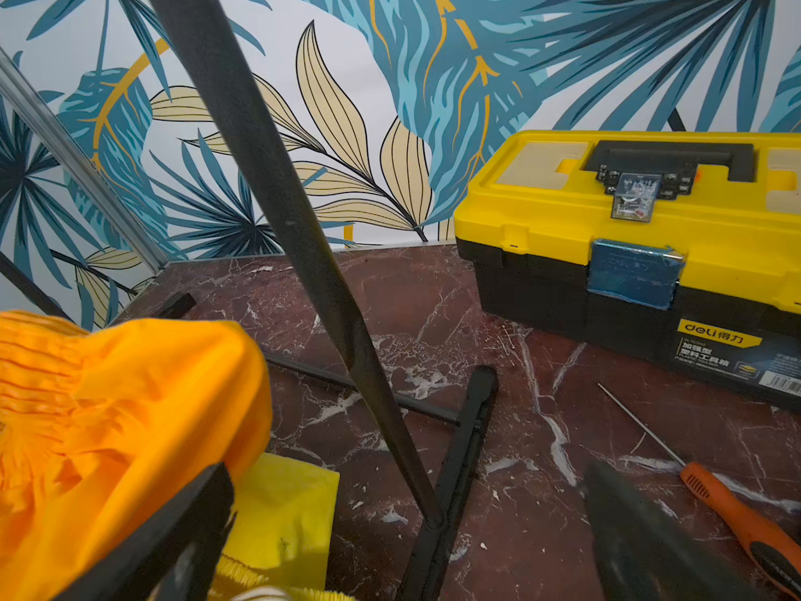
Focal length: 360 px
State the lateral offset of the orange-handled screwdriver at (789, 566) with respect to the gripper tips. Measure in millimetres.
right by 256mm
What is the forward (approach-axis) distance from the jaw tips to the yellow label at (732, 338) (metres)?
0.192m
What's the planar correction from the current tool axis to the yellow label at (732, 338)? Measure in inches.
right by 11.0in, down by 3.7in
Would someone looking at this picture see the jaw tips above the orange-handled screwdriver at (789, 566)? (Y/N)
Y
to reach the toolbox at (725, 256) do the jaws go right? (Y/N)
Y
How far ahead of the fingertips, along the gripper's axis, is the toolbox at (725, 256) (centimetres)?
18.3cm
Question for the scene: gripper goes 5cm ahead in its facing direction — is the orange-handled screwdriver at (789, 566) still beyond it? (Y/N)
Y
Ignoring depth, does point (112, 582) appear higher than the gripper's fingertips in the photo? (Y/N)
N
